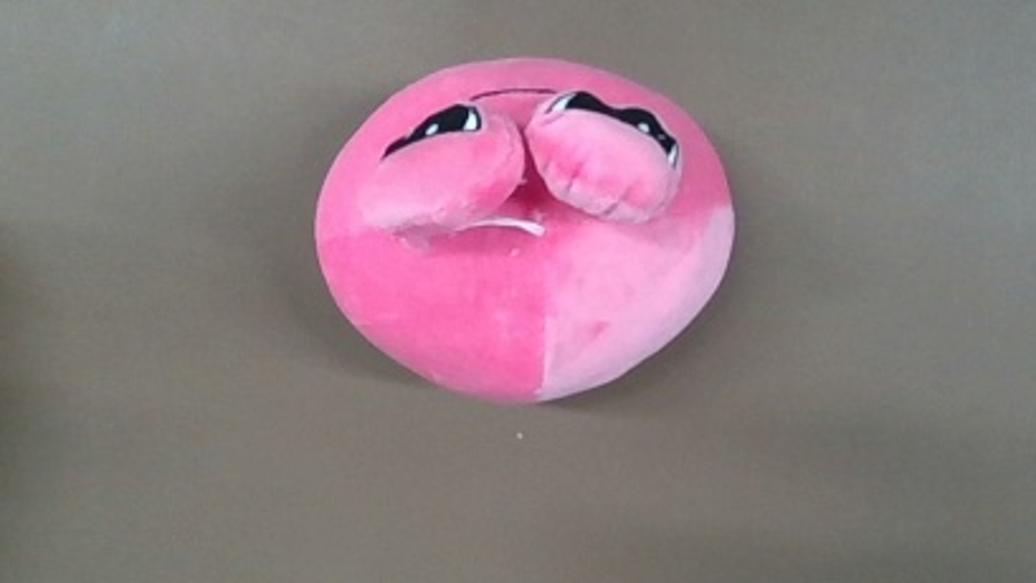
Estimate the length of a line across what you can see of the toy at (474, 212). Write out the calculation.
Actual size ≈ 17.6 cm
Edges: (332, 165), (712, 291)
Apparent size = √((712 - 332)² + (291 - 165)²) = 400 px
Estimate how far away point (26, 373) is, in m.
0.54
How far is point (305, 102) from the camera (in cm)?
51.4
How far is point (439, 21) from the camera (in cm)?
50.5
